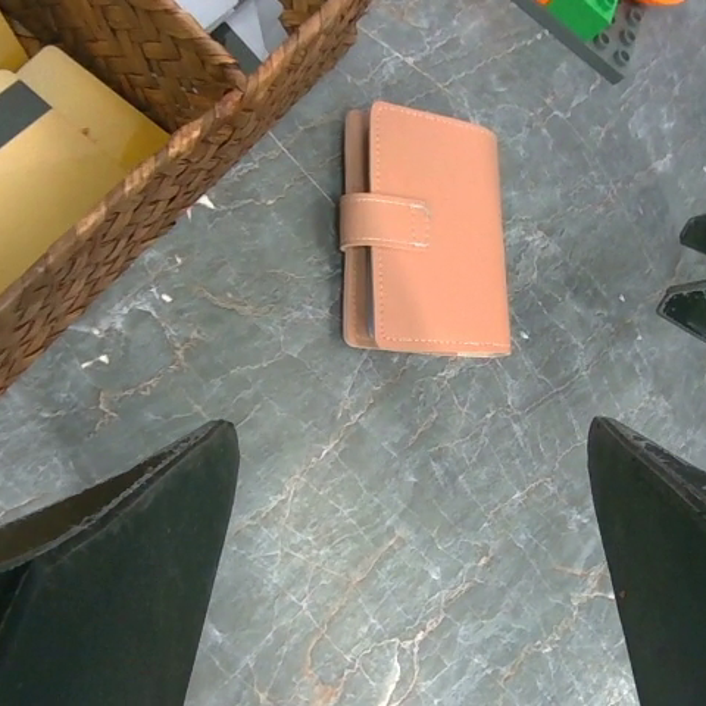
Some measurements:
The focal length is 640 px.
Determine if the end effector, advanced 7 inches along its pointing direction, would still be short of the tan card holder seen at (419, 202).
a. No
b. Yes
a
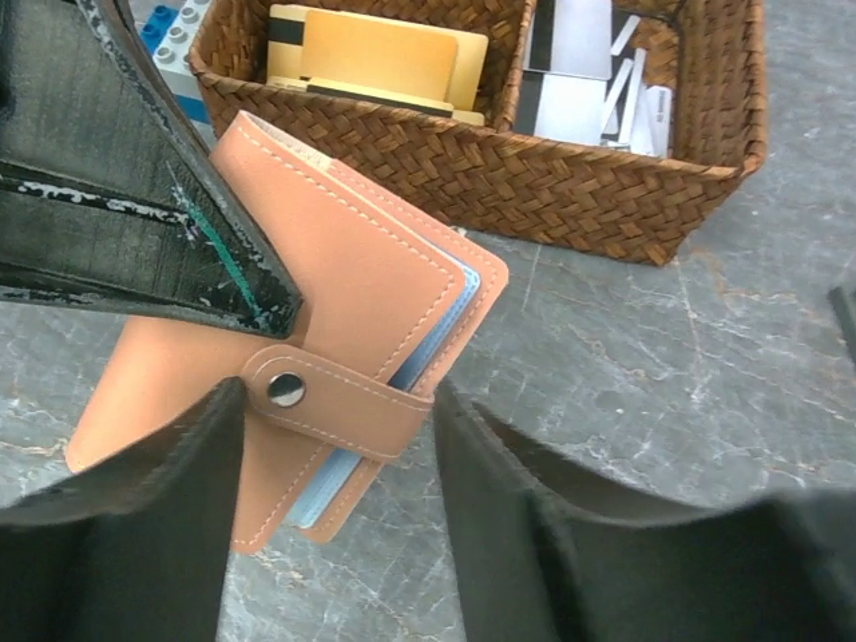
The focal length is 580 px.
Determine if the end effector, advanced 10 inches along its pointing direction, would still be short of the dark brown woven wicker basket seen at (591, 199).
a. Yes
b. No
b
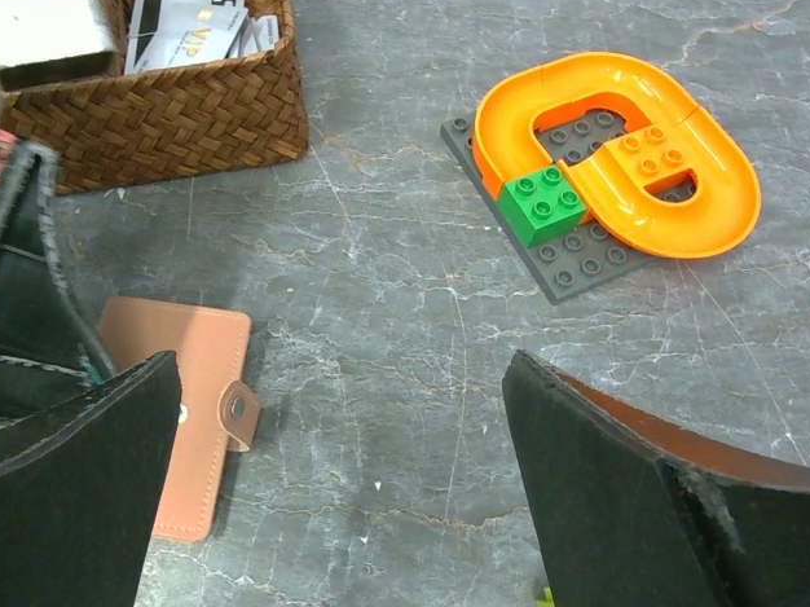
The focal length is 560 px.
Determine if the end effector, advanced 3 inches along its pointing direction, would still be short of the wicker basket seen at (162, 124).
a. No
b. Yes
b
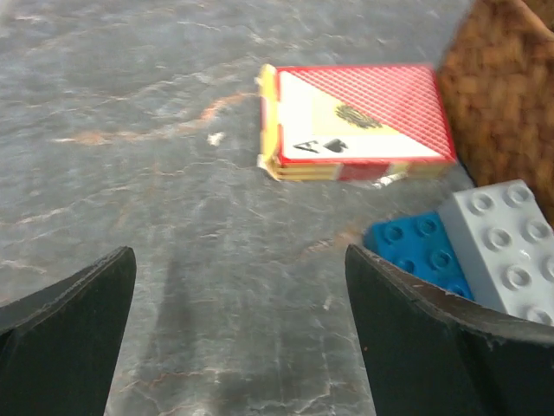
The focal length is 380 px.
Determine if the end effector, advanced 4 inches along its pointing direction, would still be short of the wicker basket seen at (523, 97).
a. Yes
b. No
b
